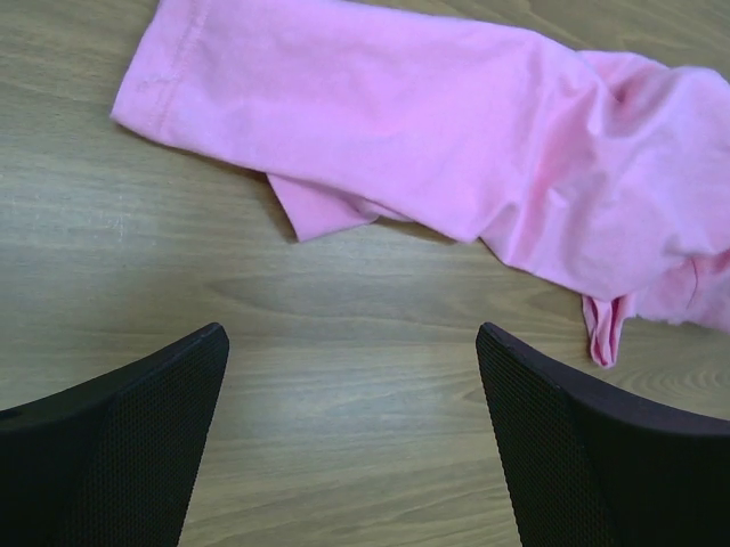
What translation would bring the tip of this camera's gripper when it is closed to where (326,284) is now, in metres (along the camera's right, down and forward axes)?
(-0.017, -0.016, 0.102)

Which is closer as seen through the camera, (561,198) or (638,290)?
(561,198)

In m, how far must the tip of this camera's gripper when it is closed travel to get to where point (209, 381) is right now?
0.046

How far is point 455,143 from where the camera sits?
26.5 cm

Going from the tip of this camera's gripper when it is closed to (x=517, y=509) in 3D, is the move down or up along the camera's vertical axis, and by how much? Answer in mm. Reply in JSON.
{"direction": "down", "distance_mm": 40}

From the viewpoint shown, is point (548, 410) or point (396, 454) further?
point (396, 454)

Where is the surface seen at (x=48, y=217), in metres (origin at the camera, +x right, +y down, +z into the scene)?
(-0.140, -0.027, 0.193)

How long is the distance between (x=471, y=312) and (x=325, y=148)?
0.470ft

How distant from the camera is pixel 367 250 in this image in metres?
0.262

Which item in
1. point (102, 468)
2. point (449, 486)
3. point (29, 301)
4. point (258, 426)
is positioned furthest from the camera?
point (449, 486)

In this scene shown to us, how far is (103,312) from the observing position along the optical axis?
0.204 m

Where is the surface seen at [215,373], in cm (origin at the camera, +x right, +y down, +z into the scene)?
(-4.8, 2.9, 13.8)

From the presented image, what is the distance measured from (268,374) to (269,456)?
0.148ft

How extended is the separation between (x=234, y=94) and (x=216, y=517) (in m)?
0.217

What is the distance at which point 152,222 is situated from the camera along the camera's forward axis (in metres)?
0.211

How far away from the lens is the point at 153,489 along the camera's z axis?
0.100 meters

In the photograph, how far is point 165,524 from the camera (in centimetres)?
10.6

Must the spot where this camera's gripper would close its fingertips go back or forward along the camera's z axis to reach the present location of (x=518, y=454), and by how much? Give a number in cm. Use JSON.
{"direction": "back", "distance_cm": 3.8}

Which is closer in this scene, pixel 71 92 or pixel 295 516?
pixel 71 92

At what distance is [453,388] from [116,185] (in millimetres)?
225

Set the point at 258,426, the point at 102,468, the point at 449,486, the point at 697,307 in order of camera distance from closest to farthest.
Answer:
the point at 102,468
the point at 258,426
the point at 449,486
the point at 697,307

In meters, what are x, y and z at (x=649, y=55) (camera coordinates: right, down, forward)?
(0.238, -0.189, 0.373)

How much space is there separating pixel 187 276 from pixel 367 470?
0.503 feet

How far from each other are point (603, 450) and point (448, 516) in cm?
26.0

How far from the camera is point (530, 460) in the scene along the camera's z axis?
0.335ft

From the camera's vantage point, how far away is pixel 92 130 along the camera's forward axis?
7.85 inches

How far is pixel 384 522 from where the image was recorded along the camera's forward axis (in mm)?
273
